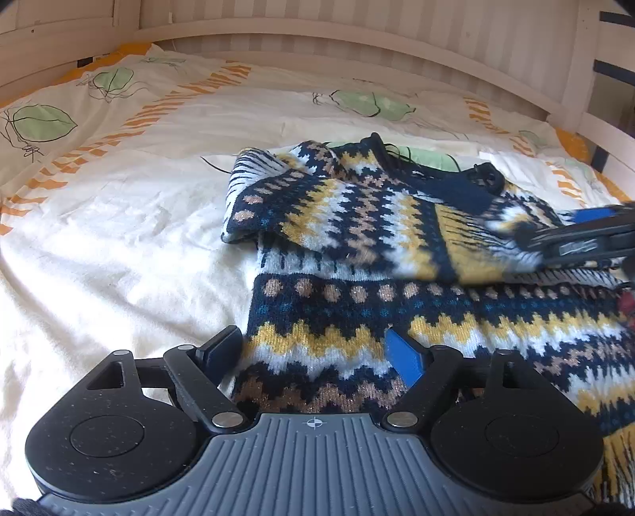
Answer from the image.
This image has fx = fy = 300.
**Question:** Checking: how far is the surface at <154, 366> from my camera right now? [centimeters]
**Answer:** 8.4 centimeters

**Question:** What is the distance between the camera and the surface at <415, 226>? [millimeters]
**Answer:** 210 millimeters

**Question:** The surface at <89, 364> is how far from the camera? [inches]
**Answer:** 4.1 inches

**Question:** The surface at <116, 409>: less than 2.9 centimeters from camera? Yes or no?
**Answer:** No

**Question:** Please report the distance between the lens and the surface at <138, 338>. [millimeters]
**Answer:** 122 millimeters

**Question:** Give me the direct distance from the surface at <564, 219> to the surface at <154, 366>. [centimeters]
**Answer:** 44.8 centimeters

